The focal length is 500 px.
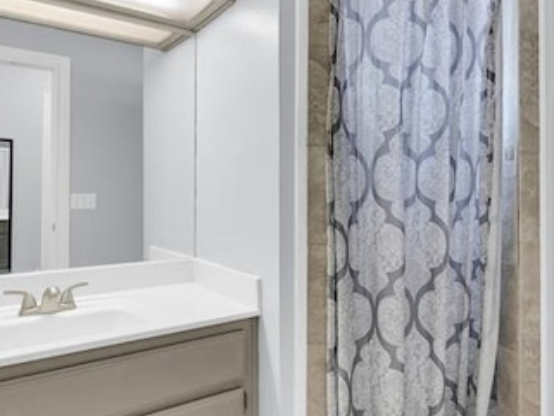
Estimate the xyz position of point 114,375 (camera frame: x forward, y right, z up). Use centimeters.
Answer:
(143, -43, -45)

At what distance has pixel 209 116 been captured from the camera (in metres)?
1.91

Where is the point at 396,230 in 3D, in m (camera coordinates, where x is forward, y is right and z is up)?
(1.58, 0.39, -0.07)

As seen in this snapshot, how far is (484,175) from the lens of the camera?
170 cm

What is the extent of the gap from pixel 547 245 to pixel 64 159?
1740mm

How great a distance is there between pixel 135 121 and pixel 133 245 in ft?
1.54

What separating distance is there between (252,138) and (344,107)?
32 centimetres

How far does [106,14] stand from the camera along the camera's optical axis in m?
1.72

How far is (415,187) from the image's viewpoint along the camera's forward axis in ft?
5.40

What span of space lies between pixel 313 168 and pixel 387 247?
35cm

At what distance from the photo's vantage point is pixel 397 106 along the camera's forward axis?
5.21 feet

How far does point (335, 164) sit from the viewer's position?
5.07 ft

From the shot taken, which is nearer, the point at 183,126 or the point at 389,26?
the point at 389,26

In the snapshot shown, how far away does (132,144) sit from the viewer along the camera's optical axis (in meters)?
1.95

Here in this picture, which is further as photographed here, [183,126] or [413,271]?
[183,126]

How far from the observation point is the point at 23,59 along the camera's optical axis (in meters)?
1.77

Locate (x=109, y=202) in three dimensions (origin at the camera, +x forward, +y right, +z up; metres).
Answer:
(1.91, -0.60, 0.02)

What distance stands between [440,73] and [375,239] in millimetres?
620

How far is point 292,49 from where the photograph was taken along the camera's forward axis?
1506 millimetres

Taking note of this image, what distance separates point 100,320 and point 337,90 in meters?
1.07
